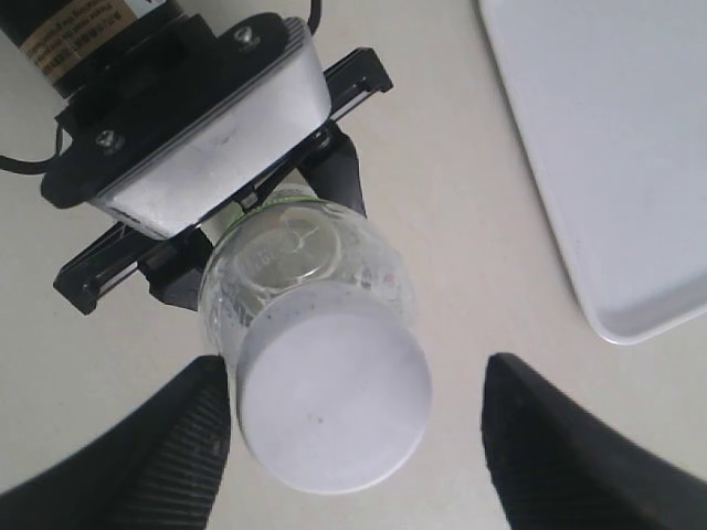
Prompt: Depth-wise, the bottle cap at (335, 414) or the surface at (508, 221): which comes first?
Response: the bottle cap at (335, 414)

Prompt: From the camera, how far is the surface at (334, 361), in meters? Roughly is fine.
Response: ~0.10 m

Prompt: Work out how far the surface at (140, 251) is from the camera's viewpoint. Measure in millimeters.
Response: ~225 mm

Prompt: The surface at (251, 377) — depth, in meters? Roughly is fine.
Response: ~0.10 m

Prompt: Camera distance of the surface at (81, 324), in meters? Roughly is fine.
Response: ~0.30 m

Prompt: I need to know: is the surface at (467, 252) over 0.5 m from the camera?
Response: no

